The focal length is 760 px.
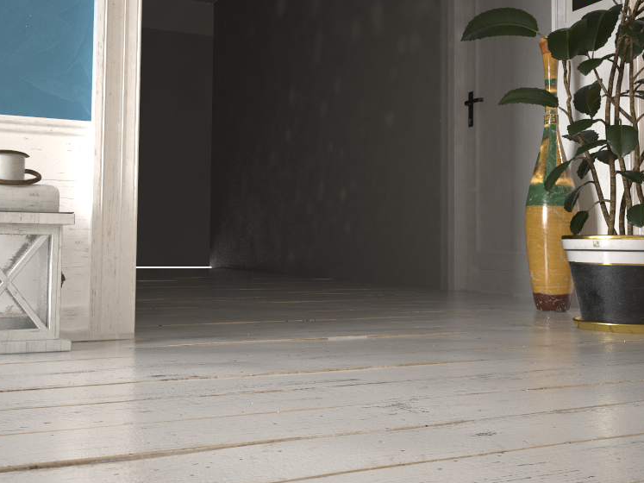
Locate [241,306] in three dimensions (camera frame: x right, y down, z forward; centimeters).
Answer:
(-33, 27, 314)

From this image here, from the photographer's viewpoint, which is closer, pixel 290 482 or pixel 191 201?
pixel 290 482

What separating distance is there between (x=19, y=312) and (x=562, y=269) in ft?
6.85

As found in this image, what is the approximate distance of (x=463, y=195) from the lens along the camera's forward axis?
15.0 feet

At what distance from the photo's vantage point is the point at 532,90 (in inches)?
99.8

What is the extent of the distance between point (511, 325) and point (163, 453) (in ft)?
5.83

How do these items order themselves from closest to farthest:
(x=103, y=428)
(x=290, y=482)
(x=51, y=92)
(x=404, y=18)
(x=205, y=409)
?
(x=290, y=482) → (x=103, y=428) → (x=205, y=409) → (x=51, y=92) → (x=404, y=18)

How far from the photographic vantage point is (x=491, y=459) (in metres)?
0.94

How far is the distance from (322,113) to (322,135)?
0.18 m

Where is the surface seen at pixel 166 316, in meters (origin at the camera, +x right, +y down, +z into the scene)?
(-0.55, 0.26, 2.69)

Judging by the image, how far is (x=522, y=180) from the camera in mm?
4143

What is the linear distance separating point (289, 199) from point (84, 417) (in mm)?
5495

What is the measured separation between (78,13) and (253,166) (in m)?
5.22

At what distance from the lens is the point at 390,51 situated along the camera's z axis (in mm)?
5110

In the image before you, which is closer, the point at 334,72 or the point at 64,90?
the point at 64,90

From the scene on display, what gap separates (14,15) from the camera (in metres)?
2.04

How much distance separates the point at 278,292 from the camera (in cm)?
407

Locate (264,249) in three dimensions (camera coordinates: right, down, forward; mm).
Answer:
(-537, 74, 7077)

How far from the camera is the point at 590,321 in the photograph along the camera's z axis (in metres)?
2.43

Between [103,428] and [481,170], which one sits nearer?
[103,428]

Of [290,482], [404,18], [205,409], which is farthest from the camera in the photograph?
[404,18]

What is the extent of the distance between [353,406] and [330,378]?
26cm

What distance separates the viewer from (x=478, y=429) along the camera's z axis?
3.59 ft
